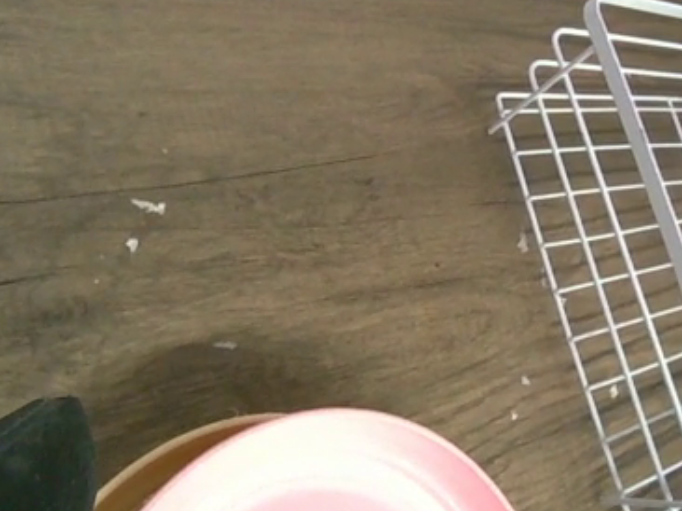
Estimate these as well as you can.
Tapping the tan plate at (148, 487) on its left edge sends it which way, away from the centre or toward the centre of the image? Toward the centre.
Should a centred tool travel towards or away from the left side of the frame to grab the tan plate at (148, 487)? Towards.
